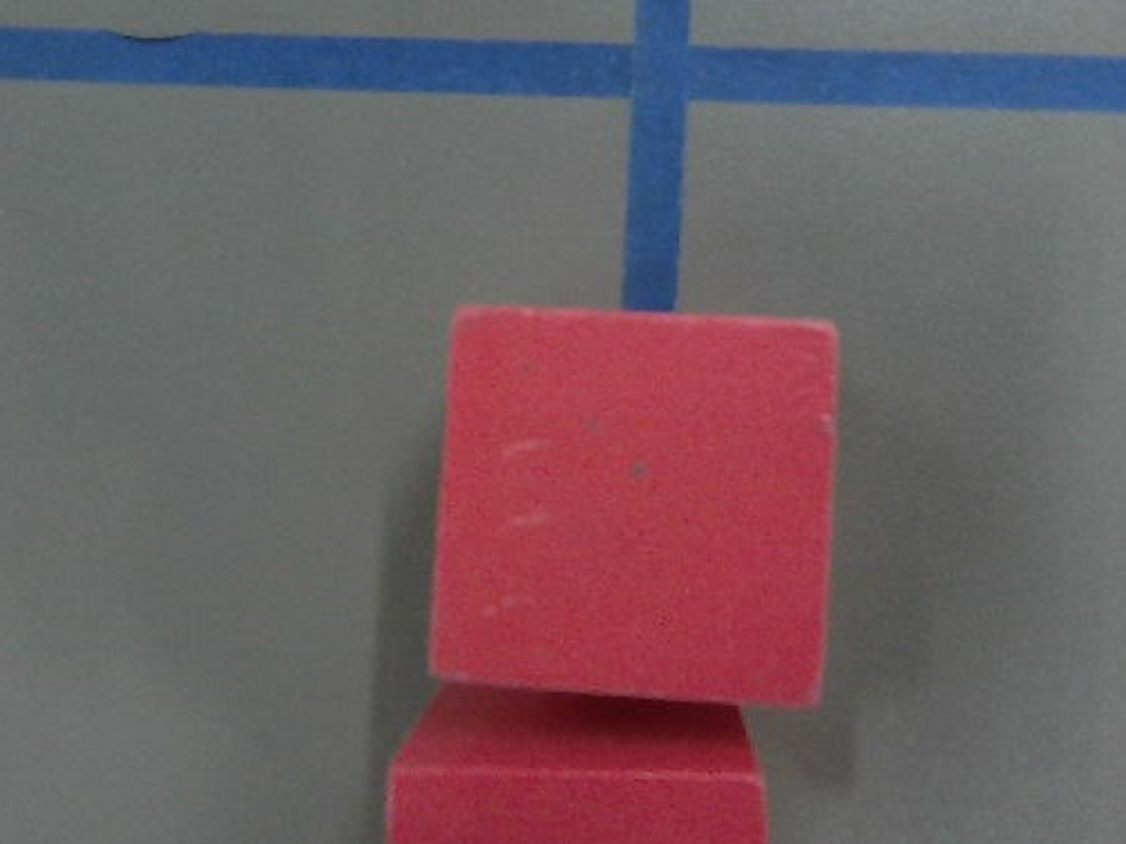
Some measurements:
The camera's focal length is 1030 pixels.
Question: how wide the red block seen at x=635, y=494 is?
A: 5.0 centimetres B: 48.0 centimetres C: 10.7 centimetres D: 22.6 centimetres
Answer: A: 5.0 centimetres

